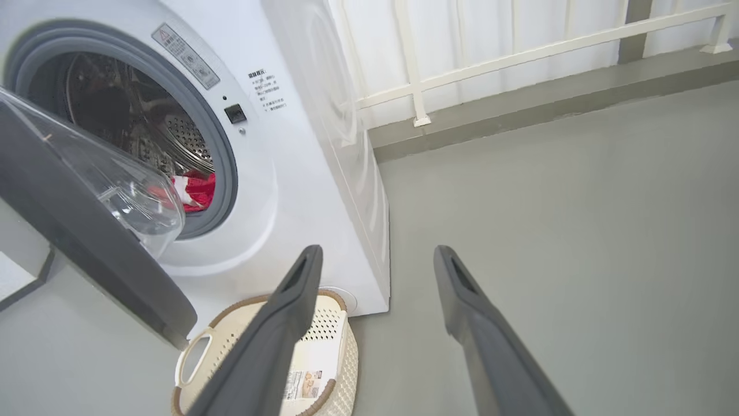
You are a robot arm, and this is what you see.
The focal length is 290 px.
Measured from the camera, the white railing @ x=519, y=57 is one thousand one hundred fifty-seven millimetres away.
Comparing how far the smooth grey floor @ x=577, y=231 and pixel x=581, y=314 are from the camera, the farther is the smooth grey floor @ x=577, y=231.
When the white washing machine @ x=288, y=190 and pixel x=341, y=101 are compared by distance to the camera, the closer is the white washing machine @ x=288, y=190.
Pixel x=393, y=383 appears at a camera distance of five hundred twenty-four millimetres.
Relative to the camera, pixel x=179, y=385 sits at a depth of four hundred seventy-two millimetres.
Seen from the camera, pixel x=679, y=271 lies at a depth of five hundred nineteen millimetres.
